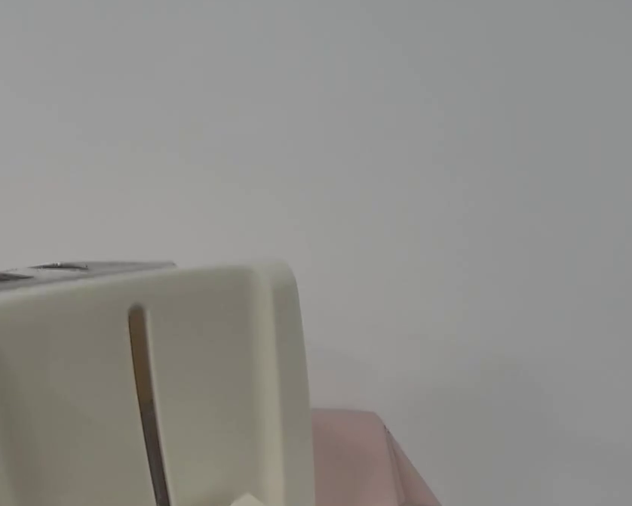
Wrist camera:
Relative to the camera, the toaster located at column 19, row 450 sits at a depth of 0.057 metres.
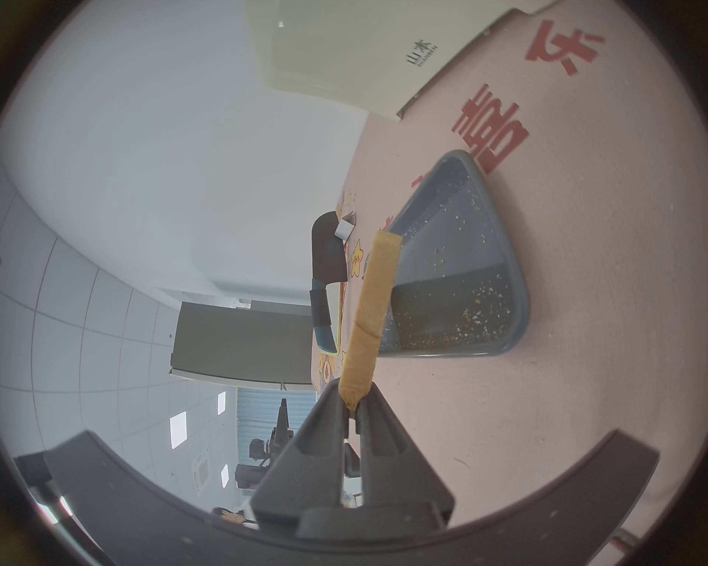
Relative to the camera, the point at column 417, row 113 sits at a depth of 0.146 metres.
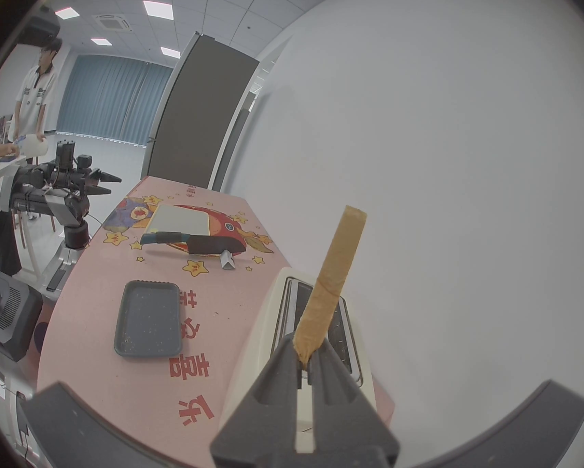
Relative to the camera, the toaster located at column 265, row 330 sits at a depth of 0.161 metres.
